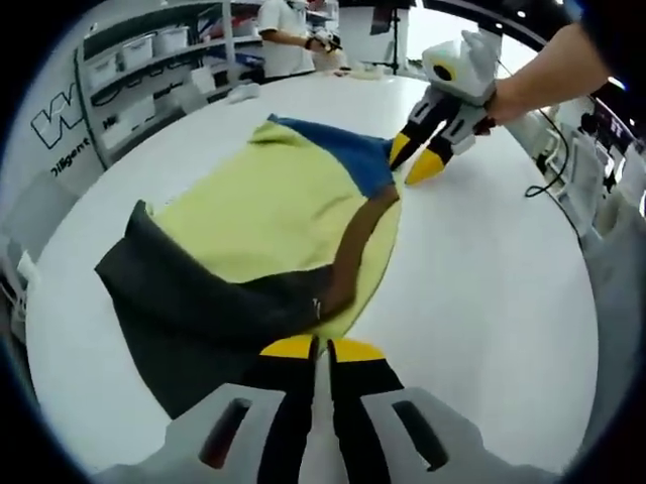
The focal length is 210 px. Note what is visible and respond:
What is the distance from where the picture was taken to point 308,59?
3.384 ft

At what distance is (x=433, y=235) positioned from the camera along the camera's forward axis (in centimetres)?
17.5

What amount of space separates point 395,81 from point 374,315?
135.5 cm

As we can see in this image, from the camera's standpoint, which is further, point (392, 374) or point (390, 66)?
point (390, 66)

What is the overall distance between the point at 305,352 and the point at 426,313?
8.9cm

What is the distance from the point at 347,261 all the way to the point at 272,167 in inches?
6.03

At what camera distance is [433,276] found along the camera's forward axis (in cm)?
14.9

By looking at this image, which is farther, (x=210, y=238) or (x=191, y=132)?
(x=191, y=132)

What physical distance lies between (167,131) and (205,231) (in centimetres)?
64.6

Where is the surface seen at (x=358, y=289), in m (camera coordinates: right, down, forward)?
(0.021, 0.032, 0.140)

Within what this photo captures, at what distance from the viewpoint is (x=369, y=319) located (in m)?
0.131

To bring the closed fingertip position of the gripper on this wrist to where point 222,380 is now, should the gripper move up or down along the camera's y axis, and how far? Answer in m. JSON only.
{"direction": "down", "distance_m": 0.031}

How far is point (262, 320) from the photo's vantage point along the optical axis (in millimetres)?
116

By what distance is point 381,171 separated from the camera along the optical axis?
0.727ft

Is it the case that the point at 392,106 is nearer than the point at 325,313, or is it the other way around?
the point at 325,313

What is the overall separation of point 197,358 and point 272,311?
61mm

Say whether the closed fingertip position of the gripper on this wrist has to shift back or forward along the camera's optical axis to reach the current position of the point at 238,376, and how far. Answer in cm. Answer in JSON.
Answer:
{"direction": "back", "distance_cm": 2.5}

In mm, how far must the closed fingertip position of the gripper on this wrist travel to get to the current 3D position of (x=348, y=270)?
42

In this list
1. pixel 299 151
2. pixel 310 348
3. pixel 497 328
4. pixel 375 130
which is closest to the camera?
pixel 310 348

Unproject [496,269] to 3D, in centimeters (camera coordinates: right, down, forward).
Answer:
(15.2, 2.5, 14.8)

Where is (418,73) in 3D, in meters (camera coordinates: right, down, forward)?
(1.295, -2.394, 2.130)

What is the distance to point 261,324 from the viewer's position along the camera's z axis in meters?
0.114

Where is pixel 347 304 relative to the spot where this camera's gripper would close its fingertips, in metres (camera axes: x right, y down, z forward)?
(0.016, -0.010, 0.009)

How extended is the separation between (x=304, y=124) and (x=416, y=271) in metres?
0.244

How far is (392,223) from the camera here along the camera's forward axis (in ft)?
0.597

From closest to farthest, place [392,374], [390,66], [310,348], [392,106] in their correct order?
1. [392,374]
2. [310,348]
3. [392,106]
4. [390,66]

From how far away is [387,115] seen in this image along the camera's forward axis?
1.329 feet
